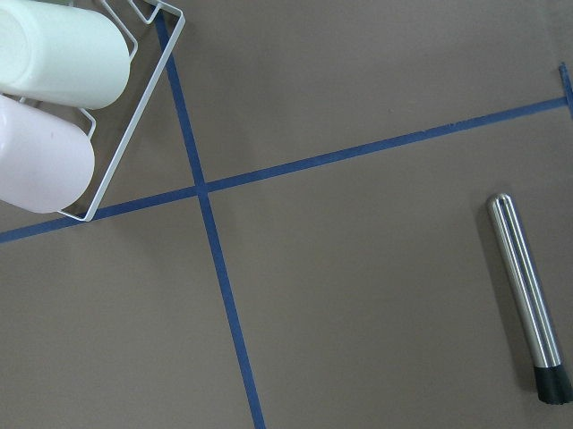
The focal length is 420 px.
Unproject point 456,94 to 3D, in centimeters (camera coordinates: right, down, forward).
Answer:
(17.6, -12.8, 43.2)

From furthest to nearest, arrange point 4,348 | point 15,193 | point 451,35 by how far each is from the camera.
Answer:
point 451,35
point 4,348
point 15,193

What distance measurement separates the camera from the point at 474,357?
1.362 feet

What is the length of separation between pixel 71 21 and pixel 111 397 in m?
0.322

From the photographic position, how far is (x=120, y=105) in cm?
40.8

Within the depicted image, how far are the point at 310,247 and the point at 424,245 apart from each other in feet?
0.381

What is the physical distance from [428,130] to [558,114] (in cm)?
14.3

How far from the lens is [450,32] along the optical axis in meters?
0.436

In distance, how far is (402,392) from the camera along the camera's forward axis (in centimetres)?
40.8

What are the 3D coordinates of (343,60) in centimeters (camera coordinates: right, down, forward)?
(5.8, -16.1, 42.7)

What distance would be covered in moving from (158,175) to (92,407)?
0.228 metres

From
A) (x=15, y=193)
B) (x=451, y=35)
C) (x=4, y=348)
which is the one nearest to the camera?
(x=15, y=193)

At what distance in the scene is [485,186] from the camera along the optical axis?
0.428m

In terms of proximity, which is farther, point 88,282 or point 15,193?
point 88,282

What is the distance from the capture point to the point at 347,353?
0.408 m

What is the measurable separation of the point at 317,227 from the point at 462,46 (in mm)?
246

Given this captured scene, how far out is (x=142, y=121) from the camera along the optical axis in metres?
0.410

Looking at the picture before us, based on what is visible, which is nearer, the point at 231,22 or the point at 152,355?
the point at 152,355

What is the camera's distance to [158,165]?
0.408 meters

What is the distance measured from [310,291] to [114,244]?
0.640 feet

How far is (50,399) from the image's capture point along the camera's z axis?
388 mm

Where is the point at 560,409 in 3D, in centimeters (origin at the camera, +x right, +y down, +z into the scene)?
(27.5, 19.5, 41.7)
